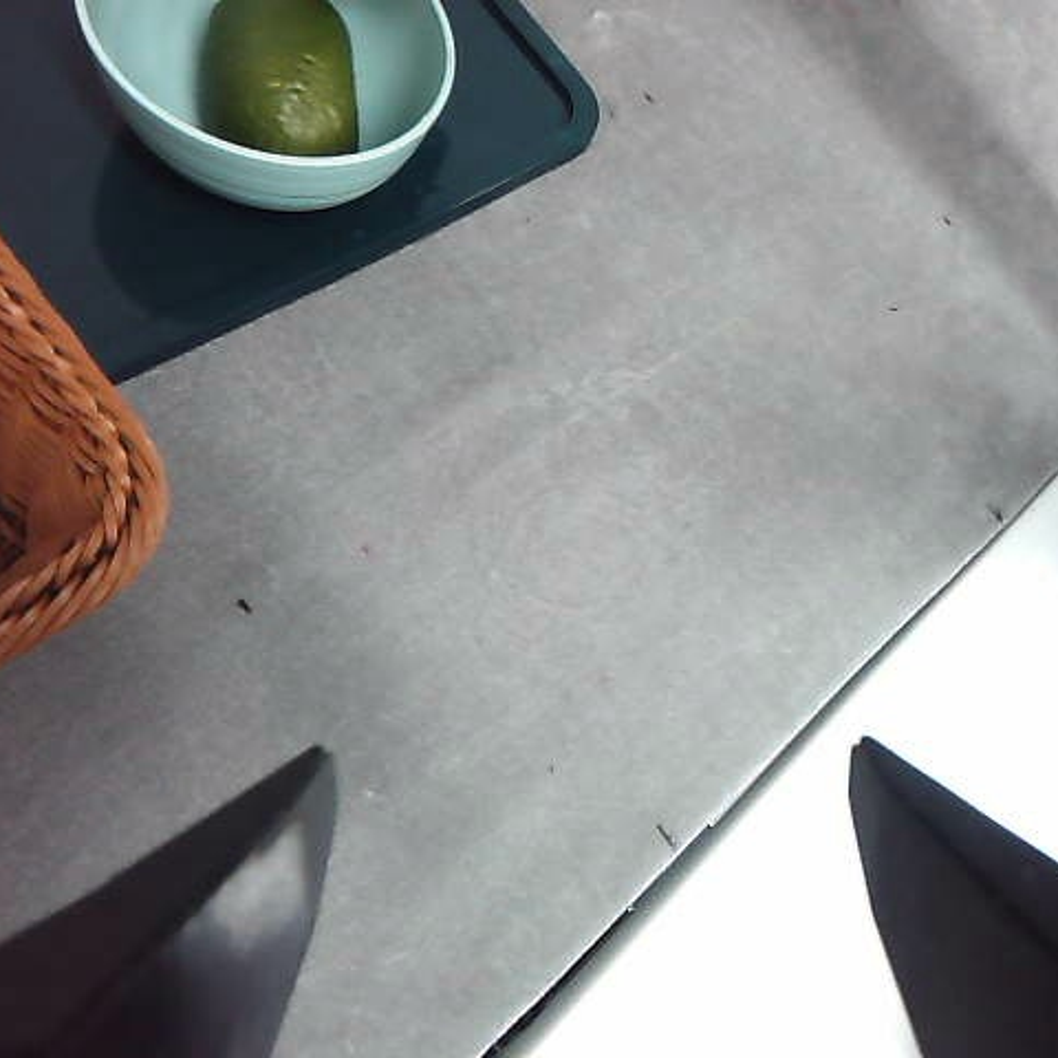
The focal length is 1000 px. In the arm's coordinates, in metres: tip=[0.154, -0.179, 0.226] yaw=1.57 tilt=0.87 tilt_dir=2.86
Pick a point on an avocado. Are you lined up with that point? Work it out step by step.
Avocado: pixel (283, 71)
Going straight down, the gripper lands at: (383, 925)
Gap right in the image ~ -0.066 m
Gap up in the image ~ 0.266 m
Image right, in the arm's axes = (cos(yaw), sin(yaw)) = (cos(1.57), sin(1.57)) = (0.001, 1.000)
Image up, in the arm's axes = (-sin(yaw), cos(yaw)) = (-1.000, 0.001)
Move = gap right * image right + gap up * image up = -0.066 * (0.001, 1.000) + 0.266 * (-1.000, 0.001) = (-0.266, -0.066) m
Target = tip + move = (0.154, -0.179) + (-0.266, -0.066) = (-0.112, -0.245) m
Distance to move = sqrt((-0.266)**2 + (-0.066)**2) = 0.274 m
Lined up (within 0.02 m)? 0.274 >= 0.02, so no
